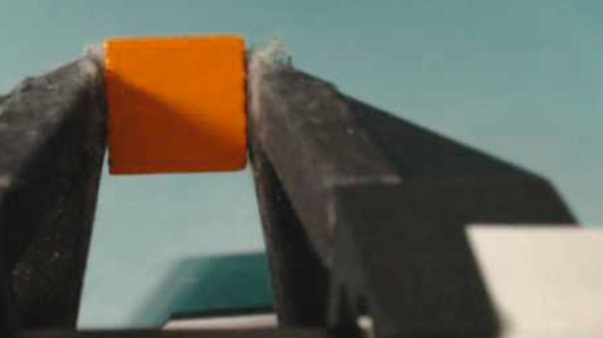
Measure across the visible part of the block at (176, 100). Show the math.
Actual span ≈ 2.4 cm
Edges: (175, 38), (178, 173)
Span in the image = √((178 - 175)² + (173 - 38)²) = 135 px
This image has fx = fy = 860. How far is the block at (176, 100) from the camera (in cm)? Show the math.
Distance = focal length × actual span / span in the image = 860 × 2.4 / 135 = 15.3 cm
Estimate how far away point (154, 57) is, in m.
0.153
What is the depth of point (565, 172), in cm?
29.2
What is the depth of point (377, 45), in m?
0.298
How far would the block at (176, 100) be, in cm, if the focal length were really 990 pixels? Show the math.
Distance = focal length × actual span / span in the image = 990 × 2.4 / 135 = 17.6 cm
